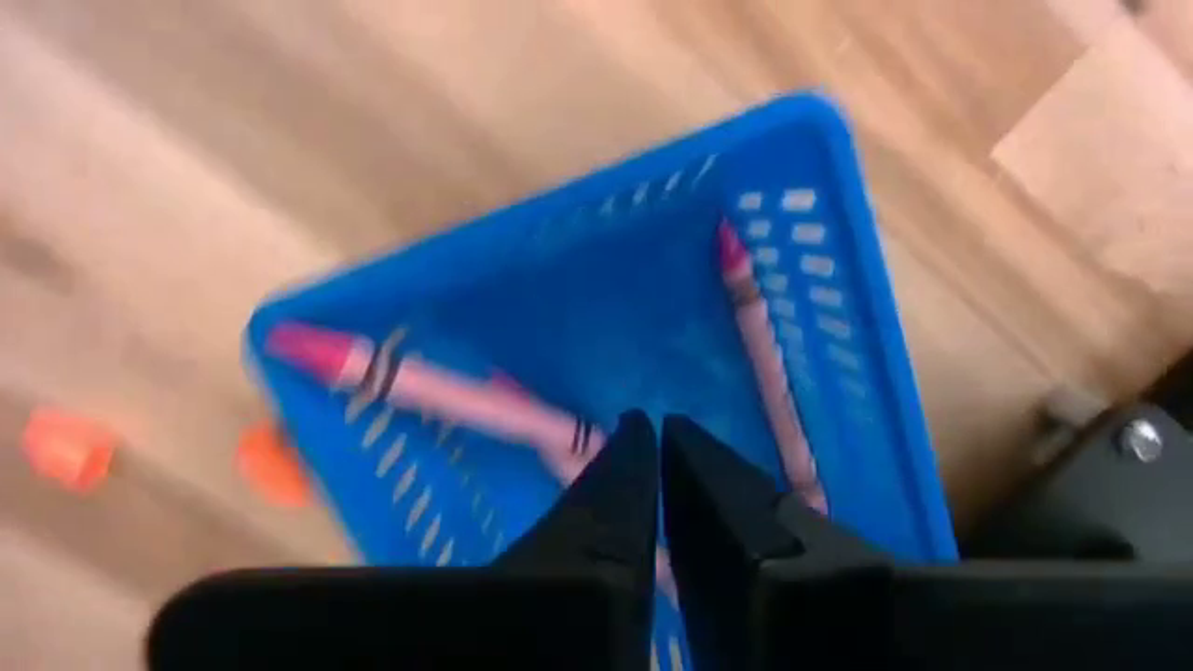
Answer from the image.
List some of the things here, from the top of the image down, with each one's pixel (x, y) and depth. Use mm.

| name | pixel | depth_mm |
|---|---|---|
| blue plastic basket | [603, 295] | 164 |
| pink crayon | [754, 323] | 160 |
| pink crayon | [565, 444] | 166 |
| orange block | [75, 451] | 174 |
| orange block | [269, 465] | 176 |

